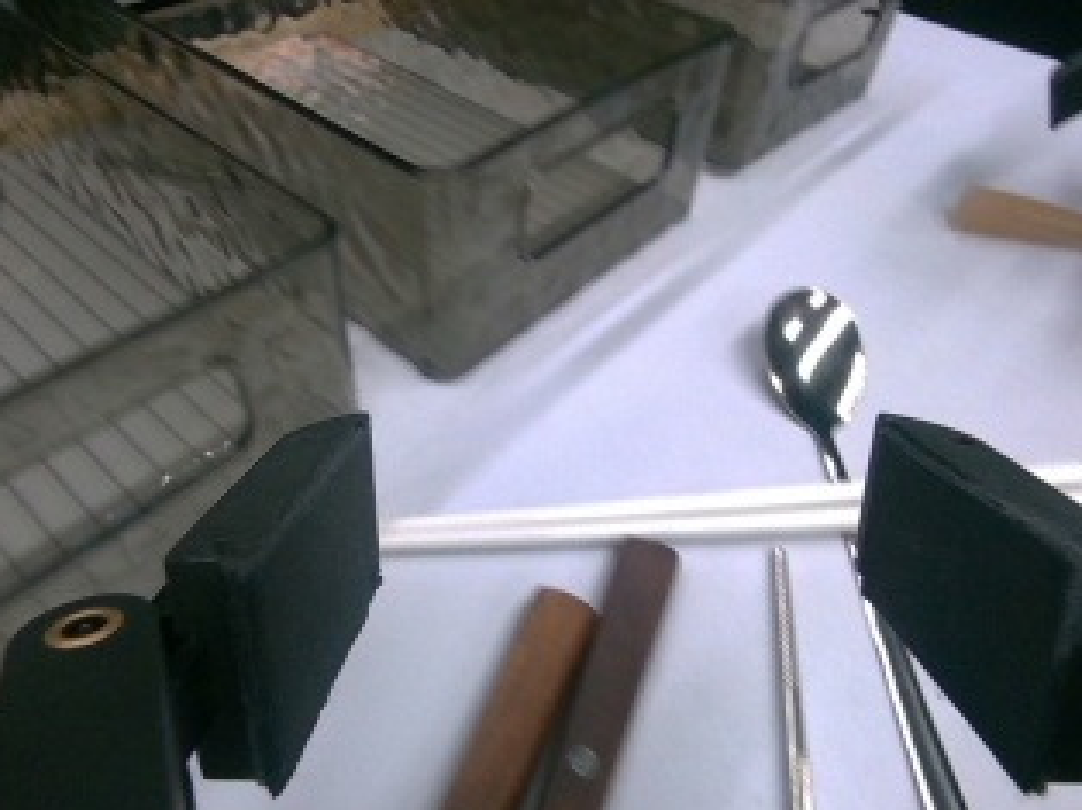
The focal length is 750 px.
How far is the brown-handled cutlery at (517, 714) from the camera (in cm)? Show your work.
Real size ≈ 1.6 cm
Opposite edges: (488, 702), (554, 731)
Apparent size = sqrt((554 - 488)^2 + (731 - 702)^2) = 72 px
Depth = focal length * real size / apparent size = 750 * 1.6 / 72 = 16.7 cm
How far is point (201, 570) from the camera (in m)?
0.065
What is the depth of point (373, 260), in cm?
22.8
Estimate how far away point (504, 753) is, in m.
0.161
